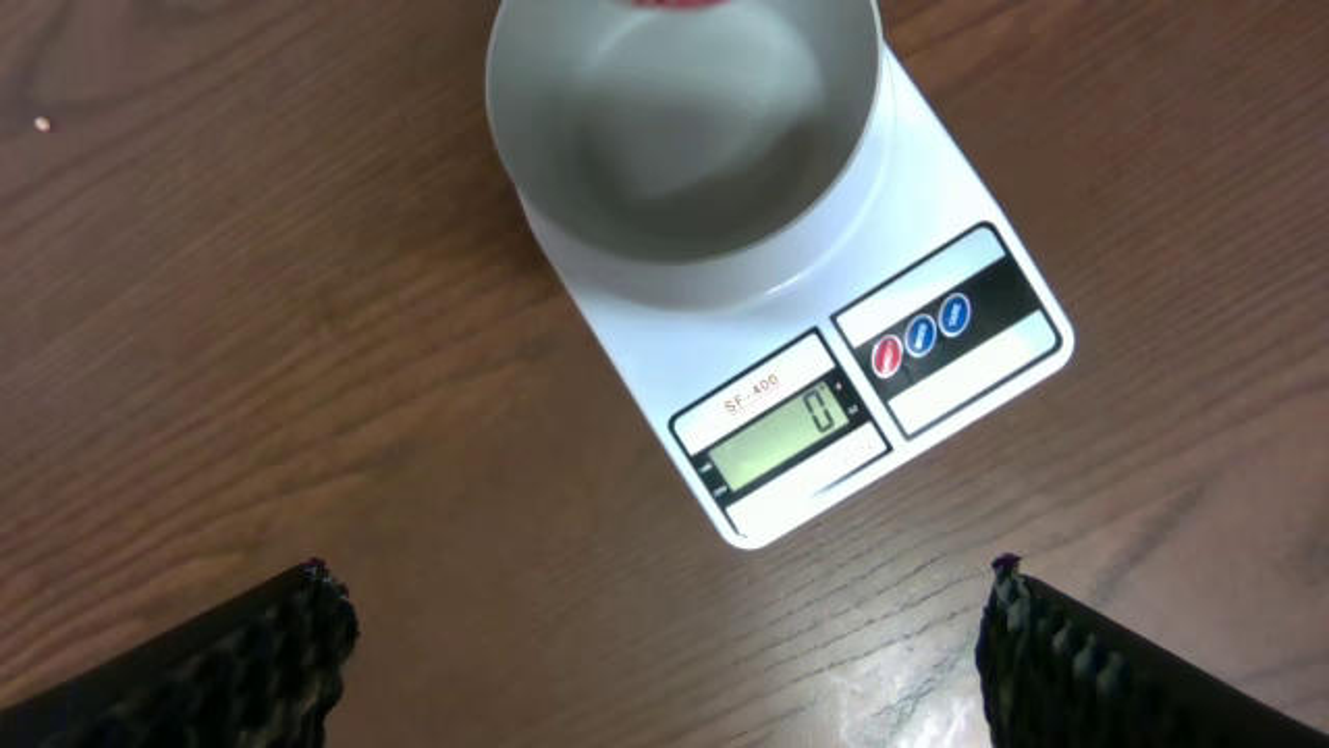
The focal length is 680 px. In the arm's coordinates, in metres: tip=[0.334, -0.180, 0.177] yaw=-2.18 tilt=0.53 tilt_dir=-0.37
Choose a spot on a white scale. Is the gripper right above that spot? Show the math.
White scale: at (804, 372)
Where the gripper would land: (724, 490)
Offset right in the image ≈ 0.030 m
Offset up in the image ≈ 0.045 m
Image right, in the arm's axes = (cos(yaw), sin(yaw)) = (cos(-2.18), sin(-2.18)) = (-0.572, -0.820)
Image up, in the arm's axes = (-sin(yaw), cos(yaw)) = (0.820, -0.572)
Move = offset right · image right + offset up · image up = 0.030 · (-0.572, -0.820) + 0.045 · (0.820, -0.572) = (0.020, -0.050) m
Target = tip + move = (0.334, -0.180) + (0.020, -0.050) = (0.354, -0.230) m
Length of the move = √(0.020² + (-0.050)²) = 0.054 m
Lined up (within 0.02 m)? 0.054 ≥ 0.02, so no
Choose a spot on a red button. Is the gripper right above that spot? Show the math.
Red button: at (887, 352)
Where the gripper would land: (724, 490)
Offset right in the image ≈ 0.060 m
Offset up in the image ≈ 0.053 m
Image right, in the arm's axes = (cos(yaw), sin(yaw)) = (cos(-2.18), sin(-2.18)) = (-0.572, -0.820)
Image up, in the arm's axes = (-sin(yaw), cos(yaw)) = (0.820, -0.572)
Move = offset right · image right + offset up · image up = 0.060 · (-0.572, -0.820) + 0.053 · (0.820, -0.572) = (0.009, -0.080) m
Target = tip + move = (0.334, -0.180) + (0.009, -0.080) = (0.343, -0.260) m
Length of the move = √(0.009² + (-0.080)²) = 0.081 m
Lined up (within 0.02 m)? 0.081 ≥ 0.02, so no
